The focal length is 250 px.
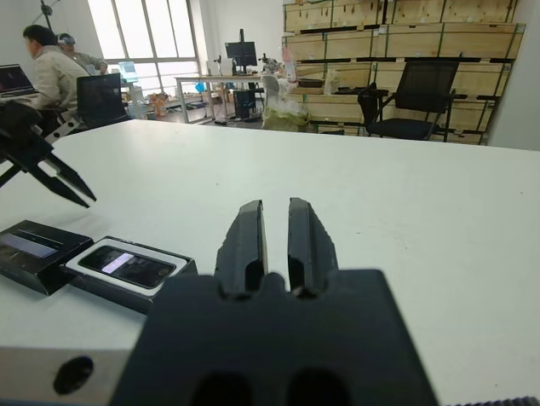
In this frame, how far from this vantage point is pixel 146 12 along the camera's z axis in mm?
4296

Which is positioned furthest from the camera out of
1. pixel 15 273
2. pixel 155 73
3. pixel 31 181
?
pixel 155 73

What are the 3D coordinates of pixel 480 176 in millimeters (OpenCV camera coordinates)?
(336, -43, 390)

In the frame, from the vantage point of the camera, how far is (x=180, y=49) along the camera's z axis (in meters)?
4.919

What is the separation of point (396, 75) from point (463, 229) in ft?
9.097

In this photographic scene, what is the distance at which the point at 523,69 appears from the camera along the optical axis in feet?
6.193

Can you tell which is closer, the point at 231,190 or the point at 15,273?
the point at 15,273

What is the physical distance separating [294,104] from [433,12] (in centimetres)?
149.7

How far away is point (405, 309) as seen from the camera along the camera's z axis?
0.183 metres

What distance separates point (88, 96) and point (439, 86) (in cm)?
284.8

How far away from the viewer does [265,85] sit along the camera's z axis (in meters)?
2.758

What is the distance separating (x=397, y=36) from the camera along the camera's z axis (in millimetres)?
2403

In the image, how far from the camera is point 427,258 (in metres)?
0.231

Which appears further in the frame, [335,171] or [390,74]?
[390,74]

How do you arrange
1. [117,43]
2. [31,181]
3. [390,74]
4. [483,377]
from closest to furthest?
[483,377] < [31,181] < [390,74] < [117,43]

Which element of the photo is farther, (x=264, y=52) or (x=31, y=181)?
(x=264, y=52)

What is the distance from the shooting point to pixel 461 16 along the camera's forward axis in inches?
86.82

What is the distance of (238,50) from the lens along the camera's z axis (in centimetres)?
389.9

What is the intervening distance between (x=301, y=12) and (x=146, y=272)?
3.590m

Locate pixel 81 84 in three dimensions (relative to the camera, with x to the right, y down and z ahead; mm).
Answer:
(-1459, -912, 2033)

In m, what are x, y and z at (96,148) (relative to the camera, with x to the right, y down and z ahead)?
(-0.425, -0.132, 0.643)

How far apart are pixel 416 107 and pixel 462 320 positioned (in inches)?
97.65

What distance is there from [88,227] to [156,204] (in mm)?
82
